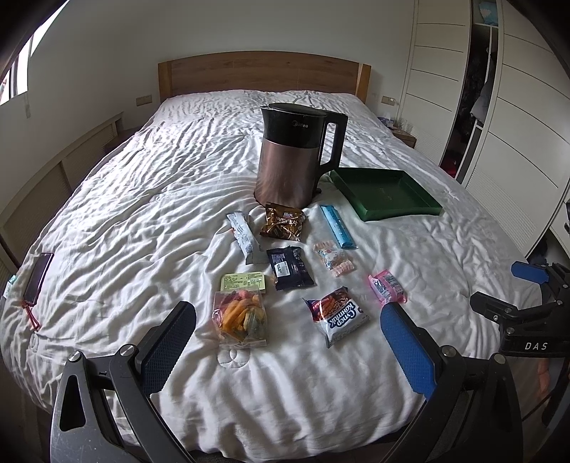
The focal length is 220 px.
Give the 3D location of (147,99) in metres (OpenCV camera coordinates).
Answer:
(-1.227, -1.242, 1.339)

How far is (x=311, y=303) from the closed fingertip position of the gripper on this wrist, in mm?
181

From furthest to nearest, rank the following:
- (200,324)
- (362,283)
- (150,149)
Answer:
1. (150,149)
2. (362,283)
3. (200,324)

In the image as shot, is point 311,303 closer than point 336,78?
Yes

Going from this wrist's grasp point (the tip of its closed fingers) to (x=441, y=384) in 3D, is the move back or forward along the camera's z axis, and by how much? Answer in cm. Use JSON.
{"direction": "back", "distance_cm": 8.4}

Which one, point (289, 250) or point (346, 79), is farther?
point (346, 79)

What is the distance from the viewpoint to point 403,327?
3.31 inches

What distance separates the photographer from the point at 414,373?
66 millimetres

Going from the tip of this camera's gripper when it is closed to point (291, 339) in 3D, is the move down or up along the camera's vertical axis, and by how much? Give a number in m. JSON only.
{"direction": "down", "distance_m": 0.100}

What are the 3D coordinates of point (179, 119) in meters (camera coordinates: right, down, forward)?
(-0.625, -0.703, 1.027)

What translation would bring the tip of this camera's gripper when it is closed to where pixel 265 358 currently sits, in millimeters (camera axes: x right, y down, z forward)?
(-27, 120, 124)

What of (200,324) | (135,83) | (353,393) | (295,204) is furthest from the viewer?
(135,83)

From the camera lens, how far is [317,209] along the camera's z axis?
0.486 metres

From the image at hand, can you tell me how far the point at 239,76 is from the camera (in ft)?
4.457

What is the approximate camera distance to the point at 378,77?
151.7 cm

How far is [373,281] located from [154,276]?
373 mm

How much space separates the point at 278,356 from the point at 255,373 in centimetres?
3.8

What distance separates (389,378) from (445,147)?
1.885 metres

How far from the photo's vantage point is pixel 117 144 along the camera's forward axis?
123.3cm

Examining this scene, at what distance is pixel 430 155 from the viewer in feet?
5.020

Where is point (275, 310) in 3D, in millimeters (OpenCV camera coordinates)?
(-16, 103, 309)

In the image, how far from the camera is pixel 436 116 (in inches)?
52.22

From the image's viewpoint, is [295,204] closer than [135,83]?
Yes

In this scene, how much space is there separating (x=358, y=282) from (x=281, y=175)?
0.877 ft

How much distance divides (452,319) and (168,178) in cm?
75.9

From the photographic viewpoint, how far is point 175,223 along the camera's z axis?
1.349 ft

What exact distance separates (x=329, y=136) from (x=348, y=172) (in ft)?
1.271
